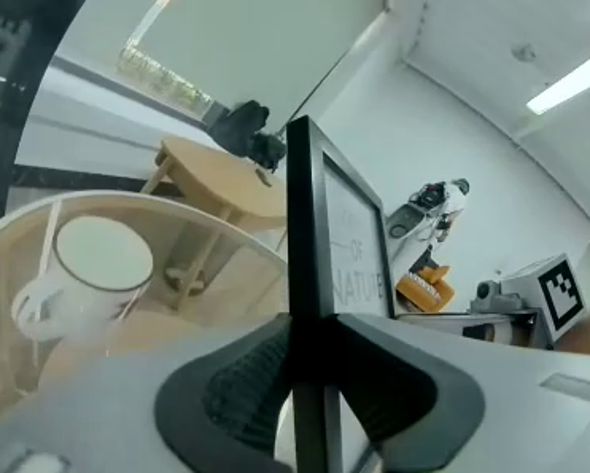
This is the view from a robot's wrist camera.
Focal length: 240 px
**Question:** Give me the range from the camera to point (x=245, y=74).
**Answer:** 1.32 metres

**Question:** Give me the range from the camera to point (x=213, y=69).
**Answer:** 1.12 metres

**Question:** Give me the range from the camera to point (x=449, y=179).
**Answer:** 2.78 metres

